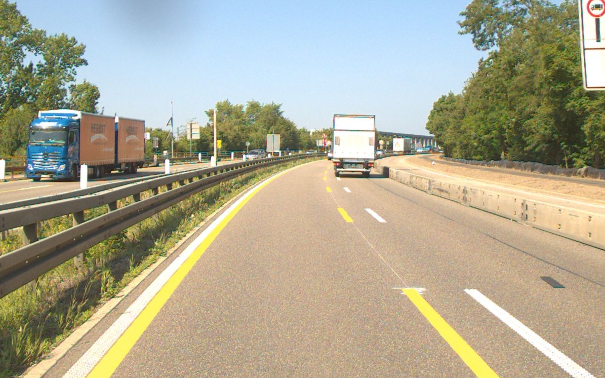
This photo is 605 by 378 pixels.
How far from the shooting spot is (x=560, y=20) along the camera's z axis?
5058 centimetres

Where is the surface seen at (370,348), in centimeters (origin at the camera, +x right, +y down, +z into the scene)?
(54, 121, 643)

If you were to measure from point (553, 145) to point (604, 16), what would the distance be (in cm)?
2487

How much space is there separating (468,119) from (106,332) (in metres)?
70.4

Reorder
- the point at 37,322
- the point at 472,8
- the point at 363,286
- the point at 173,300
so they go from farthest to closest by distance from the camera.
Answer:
the point at 472,8, the point at 363,286, the point at 173,300, the point at 37,322

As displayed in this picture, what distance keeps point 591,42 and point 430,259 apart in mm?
19850

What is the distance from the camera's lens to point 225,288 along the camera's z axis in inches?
358

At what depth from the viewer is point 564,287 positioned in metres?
9.34

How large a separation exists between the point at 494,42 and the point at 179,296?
167ft

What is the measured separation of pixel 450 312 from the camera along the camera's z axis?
7.66 m

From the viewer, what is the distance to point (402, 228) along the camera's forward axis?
648 inches

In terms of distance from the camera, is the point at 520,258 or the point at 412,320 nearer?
the point at 412,320

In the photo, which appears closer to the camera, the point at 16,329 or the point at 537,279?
the point at 16,329

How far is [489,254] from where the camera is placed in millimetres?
12296

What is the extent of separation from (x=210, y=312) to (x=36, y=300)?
5.46 feet

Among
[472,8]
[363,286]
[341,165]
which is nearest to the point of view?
[363,286]

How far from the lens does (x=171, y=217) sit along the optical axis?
16.4 metres

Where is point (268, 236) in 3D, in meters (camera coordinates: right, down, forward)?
(-0.62, 0.82, 14.58)

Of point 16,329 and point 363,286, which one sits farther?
point 363,286

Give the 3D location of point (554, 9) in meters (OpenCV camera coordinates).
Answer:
(16.26, -11.03, 51.13)

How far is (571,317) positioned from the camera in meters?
7.75

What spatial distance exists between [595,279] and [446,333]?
382cm

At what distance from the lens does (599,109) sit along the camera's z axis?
42.6m
